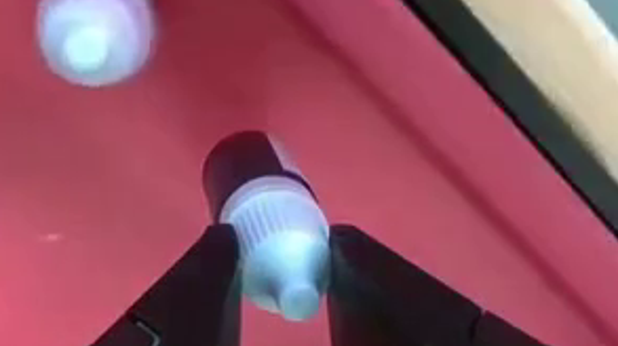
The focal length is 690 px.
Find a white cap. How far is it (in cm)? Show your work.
Location: (95, 13)
Opposite edges: (36, 28), (152, 28)
Size in pixels = 152 - 36 = 116 px
Physical size ~ 1.7 cm
Distance = focal length * physical size / size in pixels = 690 * 1.7 / 116 = 10.1 cm
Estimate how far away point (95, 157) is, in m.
0.151
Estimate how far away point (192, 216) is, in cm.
15.7
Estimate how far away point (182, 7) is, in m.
0.141
